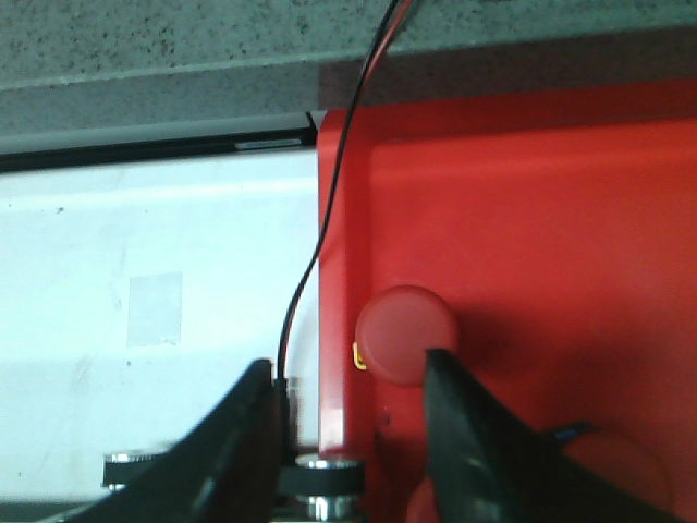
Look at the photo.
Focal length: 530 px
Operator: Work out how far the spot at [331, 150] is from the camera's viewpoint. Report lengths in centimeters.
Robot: 27.0 cm.
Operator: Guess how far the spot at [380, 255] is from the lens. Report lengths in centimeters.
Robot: 28.4 cm.
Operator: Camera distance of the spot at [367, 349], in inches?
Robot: 7.8 in.
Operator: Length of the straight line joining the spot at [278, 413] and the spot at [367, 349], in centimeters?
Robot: 8.8 cm.
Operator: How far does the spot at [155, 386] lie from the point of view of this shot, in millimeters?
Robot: 284 mm.
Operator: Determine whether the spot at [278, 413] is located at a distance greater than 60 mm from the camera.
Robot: Yes.
